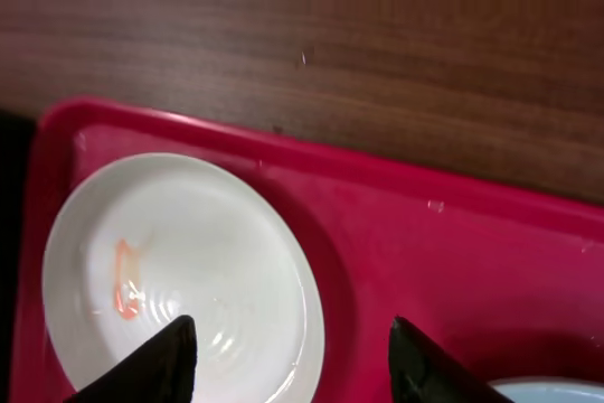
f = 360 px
- Are the gripper fingertips closer than 100 millimetres to the tray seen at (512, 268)?
- No.
- Still short of the white plate seen at (164, 219) after the jaws advance 230 millimetres straight ahead?
- No.
- Please report the left/right offset of the white plate seen at (164, 219) from the gripper. No need to be exact.
- Left by 78 millimetres.
